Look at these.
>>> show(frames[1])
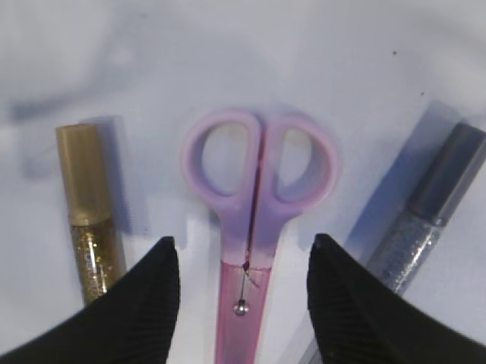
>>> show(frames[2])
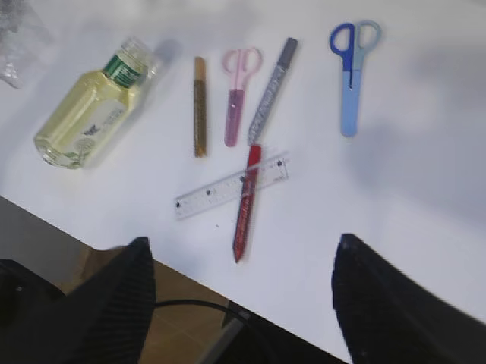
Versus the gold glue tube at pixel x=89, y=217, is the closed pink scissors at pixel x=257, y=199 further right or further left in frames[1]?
right

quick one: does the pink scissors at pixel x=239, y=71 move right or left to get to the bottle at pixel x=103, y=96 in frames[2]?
left

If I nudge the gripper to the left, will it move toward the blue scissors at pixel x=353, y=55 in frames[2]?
No.

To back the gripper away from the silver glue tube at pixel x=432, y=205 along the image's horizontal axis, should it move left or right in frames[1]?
left

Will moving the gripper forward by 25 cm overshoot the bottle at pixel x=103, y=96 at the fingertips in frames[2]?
No.

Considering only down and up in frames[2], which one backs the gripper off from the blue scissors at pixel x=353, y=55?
down

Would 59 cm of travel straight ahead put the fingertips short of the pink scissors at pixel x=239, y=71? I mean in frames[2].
No.

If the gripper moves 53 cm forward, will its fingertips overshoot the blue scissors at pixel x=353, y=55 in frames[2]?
Yes.

